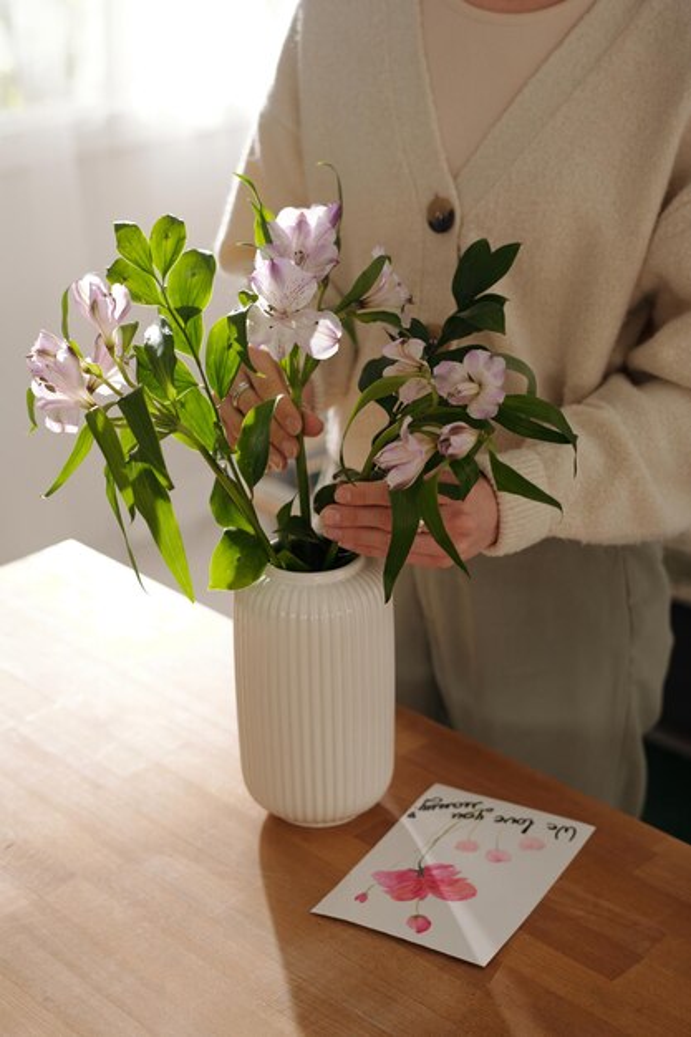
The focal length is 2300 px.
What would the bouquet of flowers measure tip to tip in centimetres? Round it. 39 cm.
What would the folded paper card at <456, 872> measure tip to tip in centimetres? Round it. 22 cm.
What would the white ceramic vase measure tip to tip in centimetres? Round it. 19 cm.
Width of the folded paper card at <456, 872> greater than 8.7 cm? Yes.
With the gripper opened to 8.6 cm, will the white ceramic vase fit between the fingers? No.
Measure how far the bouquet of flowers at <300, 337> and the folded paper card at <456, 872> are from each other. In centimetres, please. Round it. 45 cm.
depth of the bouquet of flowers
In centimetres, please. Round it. 163 cm.
